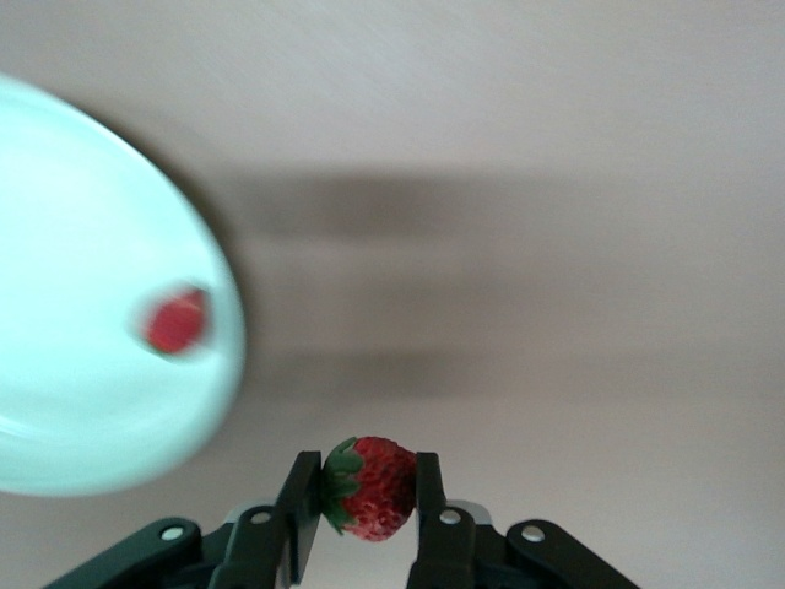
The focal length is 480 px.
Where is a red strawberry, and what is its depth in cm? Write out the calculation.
Location: (369, 487)
Opposite edges: (366, 539), (370, 437)
Apparent size = √((370 − 366)² + (539 − 437)²) = 102 px
Real size ≈ 2.9 cm
Depth = focal length × real size ÷ apparent size = 480 × 2.9 ÷ 102 = 13.6 cm
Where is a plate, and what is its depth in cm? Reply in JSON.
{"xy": [74, 406], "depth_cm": 25.1}
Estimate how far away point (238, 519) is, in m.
0.116
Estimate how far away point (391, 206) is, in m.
0.230
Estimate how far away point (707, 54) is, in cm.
21.4
